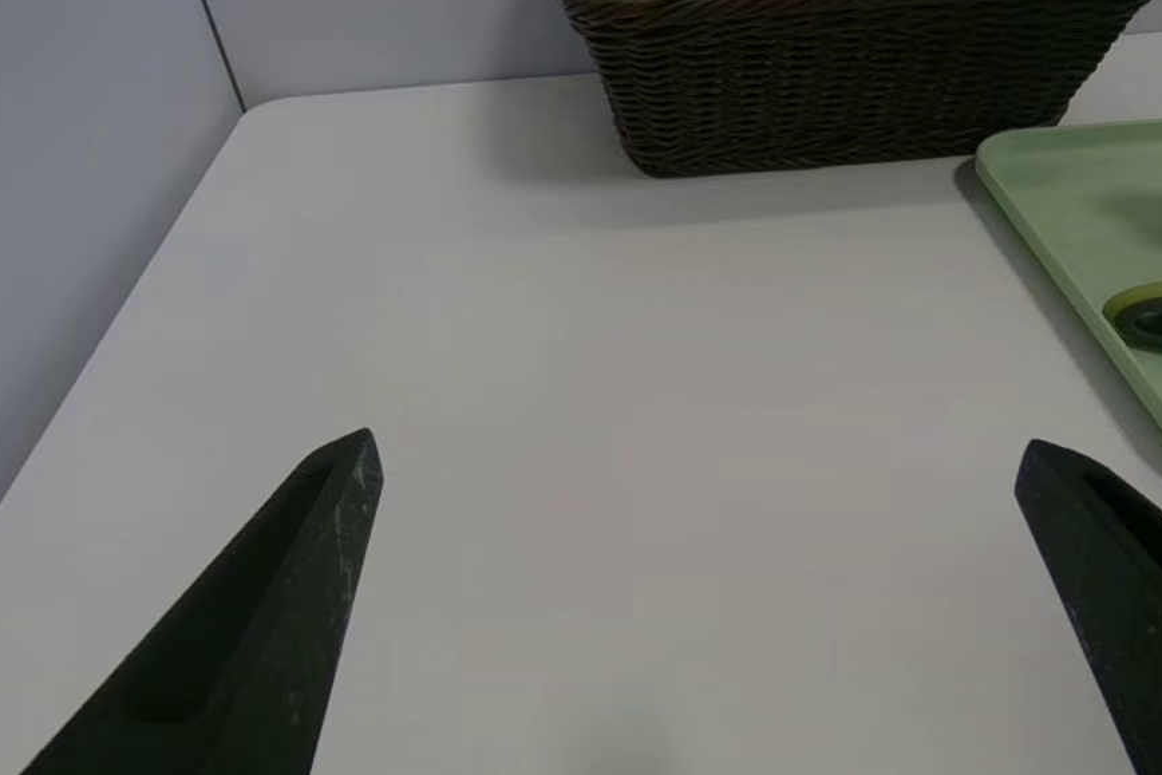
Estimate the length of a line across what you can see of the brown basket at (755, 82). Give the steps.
True span: about 24.1 cm
Edges: (605, 87), (1078, 87)
Span in pixels = 1078 - 605 = 473 px
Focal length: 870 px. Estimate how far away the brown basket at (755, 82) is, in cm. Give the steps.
Depth = focal length * true span / span in pixels = 870 * 24.1 / 473 = 44.3 cm
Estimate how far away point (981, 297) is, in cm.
37.6
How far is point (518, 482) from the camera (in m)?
0.31
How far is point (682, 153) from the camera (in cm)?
45.4
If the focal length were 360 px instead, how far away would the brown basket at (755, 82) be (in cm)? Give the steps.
Depth = focal length * true span / span in pixels = 360 * 24.1 / 473 = 18.3 cm
